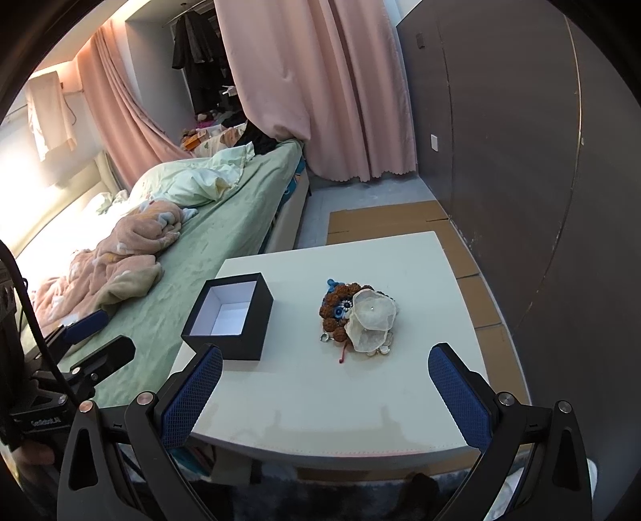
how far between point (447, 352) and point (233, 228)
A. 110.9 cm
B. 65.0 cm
B.

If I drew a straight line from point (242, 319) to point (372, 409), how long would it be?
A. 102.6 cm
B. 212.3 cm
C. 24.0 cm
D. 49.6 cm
C.

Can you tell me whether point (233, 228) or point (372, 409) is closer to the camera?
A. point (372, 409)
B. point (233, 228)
A.

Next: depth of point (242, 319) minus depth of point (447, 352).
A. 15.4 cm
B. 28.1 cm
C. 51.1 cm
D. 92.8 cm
B.

